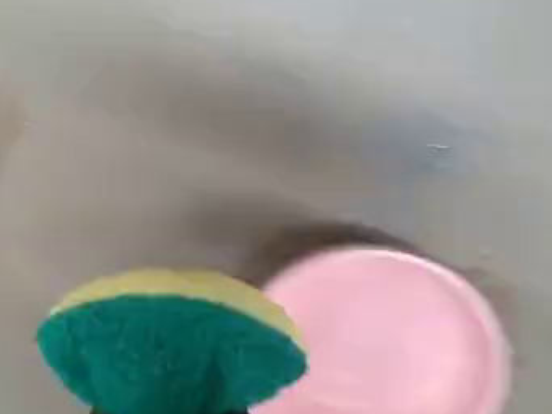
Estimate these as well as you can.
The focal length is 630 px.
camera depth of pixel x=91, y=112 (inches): 13.3
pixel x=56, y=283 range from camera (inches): 14.4
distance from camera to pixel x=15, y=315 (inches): 14.6
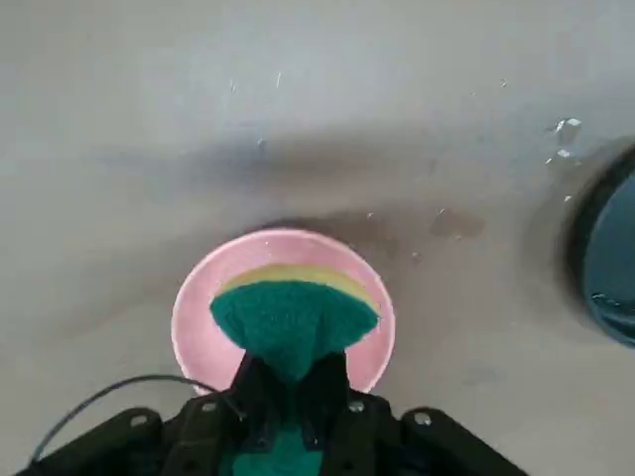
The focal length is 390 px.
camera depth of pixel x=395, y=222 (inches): 10.7
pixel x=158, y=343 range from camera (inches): 11.5
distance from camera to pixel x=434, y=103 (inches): 9.8
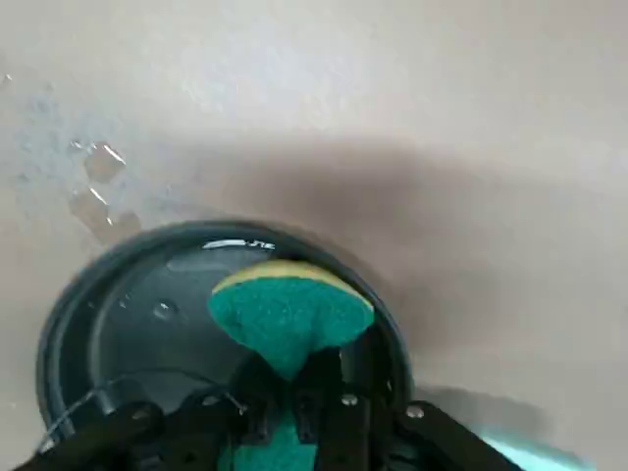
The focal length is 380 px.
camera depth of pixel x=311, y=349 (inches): 5.2
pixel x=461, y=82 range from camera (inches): 6.1
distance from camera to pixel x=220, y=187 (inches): 6.6
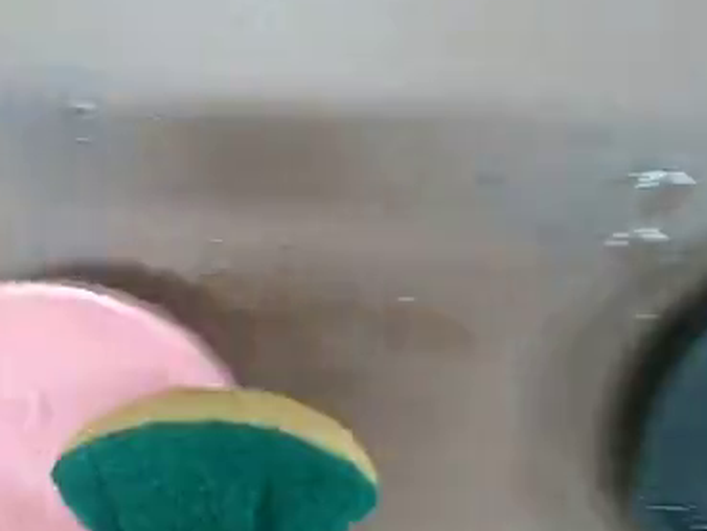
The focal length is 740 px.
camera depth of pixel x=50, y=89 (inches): 9.6
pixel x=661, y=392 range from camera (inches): 11.4
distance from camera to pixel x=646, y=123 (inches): 10.7
